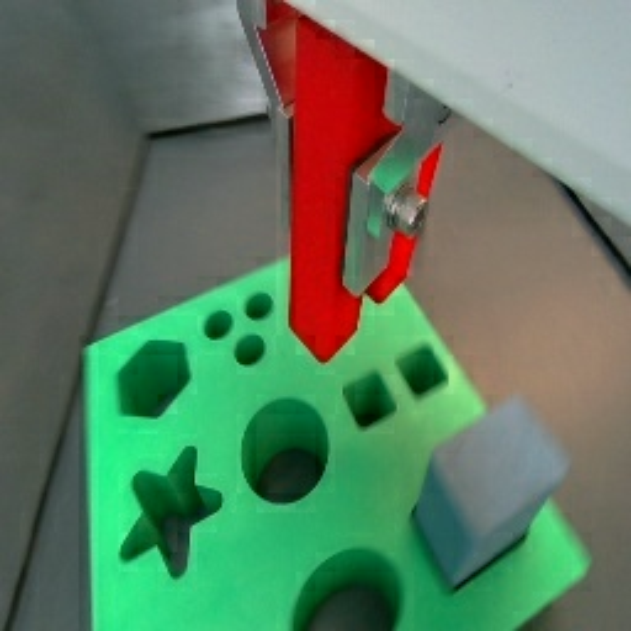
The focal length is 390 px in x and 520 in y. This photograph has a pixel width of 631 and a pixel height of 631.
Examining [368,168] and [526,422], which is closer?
[368,168]

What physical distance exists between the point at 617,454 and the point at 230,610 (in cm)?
26.5

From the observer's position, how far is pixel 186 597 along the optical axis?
0.190 m

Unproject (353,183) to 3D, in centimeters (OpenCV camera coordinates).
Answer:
(1.3, -2.9, 11.2)

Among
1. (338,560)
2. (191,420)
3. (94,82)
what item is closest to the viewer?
(338,560)

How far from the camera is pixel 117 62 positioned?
0.530 m

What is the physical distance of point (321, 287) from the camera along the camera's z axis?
0.142 meters

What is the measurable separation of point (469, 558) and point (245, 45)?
21.42 inches

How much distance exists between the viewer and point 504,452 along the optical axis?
166 millimetres

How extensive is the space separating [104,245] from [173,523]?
0.249m

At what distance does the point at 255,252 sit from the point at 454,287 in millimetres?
198

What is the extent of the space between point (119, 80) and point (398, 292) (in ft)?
1.546

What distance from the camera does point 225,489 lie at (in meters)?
0.218

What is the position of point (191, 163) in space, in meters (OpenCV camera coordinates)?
(-0.153, -0.152, 0.503)

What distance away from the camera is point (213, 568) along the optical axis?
7.75 inches

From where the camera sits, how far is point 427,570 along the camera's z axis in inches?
7.46

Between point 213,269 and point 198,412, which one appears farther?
point 213,269

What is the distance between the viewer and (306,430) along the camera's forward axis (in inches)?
10.30

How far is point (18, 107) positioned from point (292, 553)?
42.8 cm

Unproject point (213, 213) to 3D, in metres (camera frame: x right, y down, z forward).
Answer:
(-0.109, -0.091, 0.443)

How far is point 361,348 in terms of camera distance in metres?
0.264

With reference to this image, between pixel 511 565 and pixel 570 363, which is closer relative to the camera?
pixel 511 565

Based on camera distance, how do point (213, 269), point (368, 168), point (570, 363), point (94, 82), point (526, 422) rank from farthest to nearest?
point (94, 82), point (213, 269), point (570, 363), point (526, 422), point (368, 168)
